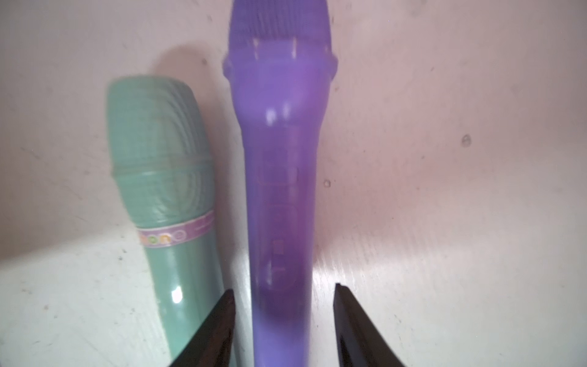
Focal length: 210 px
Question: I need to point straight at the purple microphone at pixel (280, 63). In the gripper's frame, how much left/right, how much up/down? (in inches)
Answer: left 0.1 and up 3.6

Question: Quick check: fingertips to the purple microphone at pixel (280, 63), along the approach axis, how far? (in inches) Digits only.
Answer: 0.8

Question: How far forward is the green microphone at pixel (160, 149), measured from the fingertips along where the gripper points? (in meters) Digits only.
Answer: 0.021

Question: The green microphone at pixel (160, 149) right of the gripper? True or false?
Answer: false

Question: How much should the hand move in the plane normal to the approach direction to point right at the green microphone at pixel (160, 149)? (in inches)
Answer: left 2.1 and up 2.4

